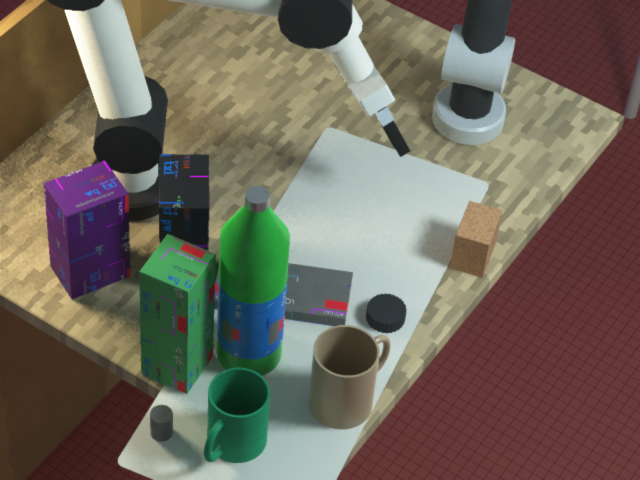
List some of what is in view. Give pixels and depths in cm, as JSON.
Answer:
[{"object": "box", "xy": [88, 229], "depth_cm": 239.0}, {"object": "cylinder", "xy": [161, 423], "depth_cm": 229.9}]

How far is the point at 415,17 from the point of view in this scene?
290.6 cm

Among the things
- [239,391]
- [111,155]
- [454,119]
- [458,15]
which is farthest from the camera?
[458,15]

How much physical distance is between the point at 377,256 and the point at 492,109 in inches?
12.90

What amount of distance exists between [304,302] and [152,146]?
0.979 feet

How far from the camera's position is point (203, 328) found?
7.671 feet

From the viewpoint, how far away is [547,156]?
106.93 inches

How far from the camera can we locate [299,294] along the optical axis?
248.0 cm

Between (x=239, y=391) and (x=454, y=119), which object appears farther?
(x=454, y=119)

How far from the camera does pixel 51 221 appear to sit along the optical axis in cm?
242.2

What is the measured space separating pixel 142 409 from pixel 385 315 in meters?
0.99

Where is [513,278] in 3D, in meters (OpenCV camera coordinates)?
(0.386, 0.077, 3.608)

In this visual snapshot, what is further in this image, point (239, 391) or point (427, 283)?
point (427, 283)

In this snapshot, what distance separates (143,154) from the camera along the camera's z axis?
8.159 feet

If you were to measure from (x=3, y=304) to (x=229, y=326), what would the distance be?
0.35 m

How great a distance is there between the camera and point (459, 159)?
2.70 metres

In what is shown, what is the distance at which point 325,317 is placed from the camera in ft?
8.07

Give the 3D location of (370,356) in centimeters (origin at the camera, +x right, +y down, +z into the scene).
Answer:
(6.6, 15.1, 234.5)
